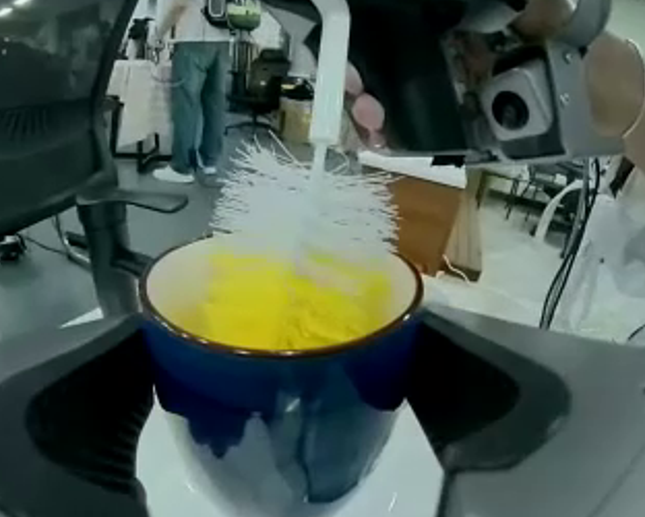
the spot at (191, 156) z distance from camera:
183cm.
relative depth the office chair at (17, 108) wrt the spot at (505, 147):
27cm.
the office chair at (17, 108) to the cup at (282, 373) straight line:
74cm.
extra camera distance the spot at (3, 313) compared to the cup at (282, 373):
64cm.
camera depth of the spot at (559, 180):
285cm.
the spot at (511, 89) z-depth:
10cm.
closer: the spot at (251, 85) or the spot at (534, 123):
The spot at (534, 123).
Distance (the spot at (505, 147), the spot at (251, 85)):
351cm.
